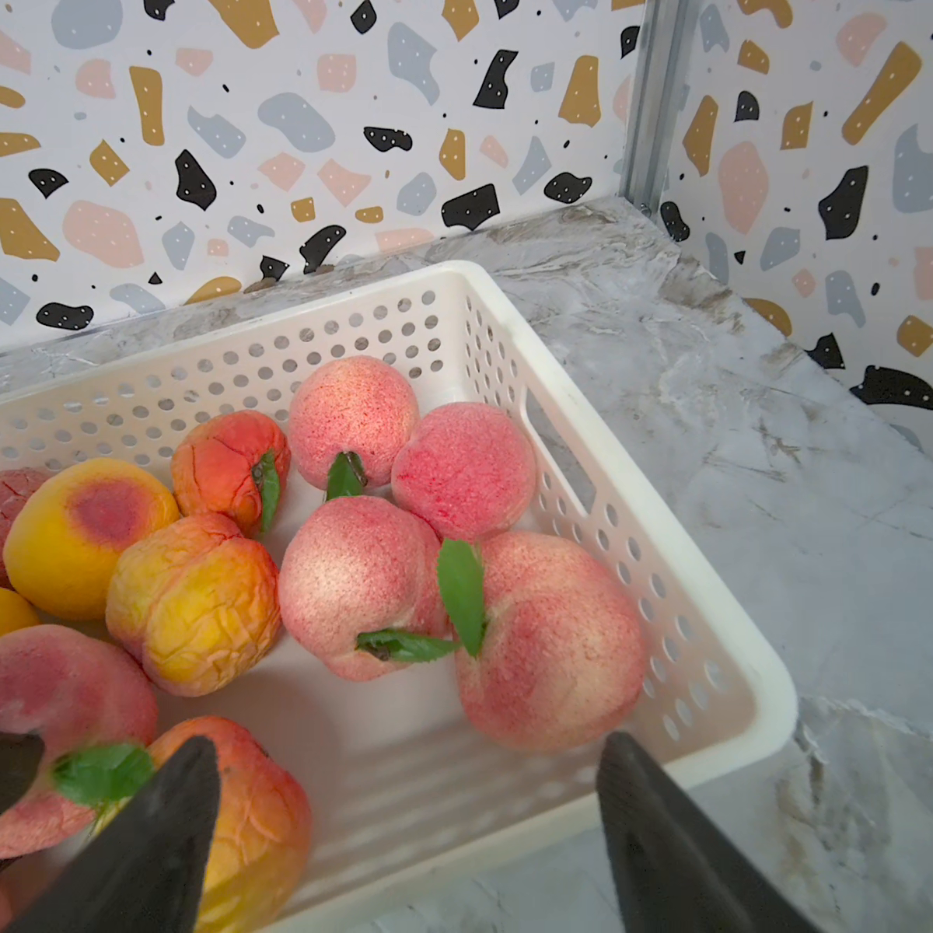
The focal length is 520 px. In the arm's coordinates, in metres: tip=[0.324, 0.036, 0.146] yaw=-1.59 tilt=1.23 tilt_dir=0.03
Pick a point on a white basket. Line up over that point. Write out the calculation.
White basket: pixel (432, 805)
Going straight down, the gripper lands at: (468, 881)
Offset right in the image ≈ -0.012 m
Offset up in the image ≈ 0.024 m
Image right, in the arm's axes = (cos(yaw), sin(yaw)) = (cos(-1.59), sin(-1.59)) = (-0.019, -1.000)
Image up, in the arm's axes = (-sin(yaw), cos(yaw)) = (1.000, -0.019)
Move = offset right × image right + offset up × image up = -0.012 × (-0.019, -1.000) + 0.024 × (1.000, -0.019) = (0.024, 0.012) m
New position = tip + move = (0.324, 0.036) + (0.024, 0.012) = (0.348, 0.048) m
Distance to move = √(0.024² + 0.012²) = 0.027 m
Lined up before the move (within 0.02 m)? 0.027 ≥ 0.02, so no
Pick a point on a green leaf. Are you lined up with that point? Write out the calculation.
Green leaf: pixel (458, 565)
Going straight down, the gripper lands at: (468, 881)
Offset right in the image ≈ 0.009 m
Offset up in the image ≈ 0.070 m
Image right, in the arm's axes = (cos(yaw), sin(yaw)) = (cos(-1.59), sin(-1.59)) = (-0.019, -1.000)
Image up, in the arm's axes = (-sin(yaw), cos(yaw)) = (1.000, -0.019)
Move = offset right × image right + offset up × image up = 0.009 × (-0.019, -1.000) + 0.070 × (1.000, -0.019) = (0.070, -0.010) m
New position = tip + move = (0.324, 0.036) + (0.070, -0.010) = (0.394, 0.026) m
Distance to move = √(0.070² + (-0.010)²) = 0.071 m
Lined up (within 0.02 m)? 0.071 ≥ 0.02, so no
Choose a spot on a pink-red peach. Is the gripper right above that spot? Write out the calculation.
Pink-red peach: pixel (463, 468)
Going straight down, the gripper lands at: (468, 881)
Offset right in the image ≈ 0.013 m
Offset up in the image ≈ 0.127 m
Image right, in the arm's axes = (cos(yaw), sin(yaw)) = (cos(-1.59), sin(-1.59)) = (-0.019, -1.000)
Image up, in the arm's axes = (-sin(yaw), cos(yaw)) = (1.000, -0.019)
Move = offset right × image right + offset up × image up = 0.013 × (-0.019, -1.000) + 0.127 × (1.000, -0.019) = (0.127, -0.015) m
New position = tip + move = (0.324, 0.036) + (0.127, -0.015) = (0.451, 0.021) m
Distance to move = √(0.127² + (-0.015)²) = 0.128 m
Lined up (within 0.02 m)? 0.128 ≥ 0.02, so no
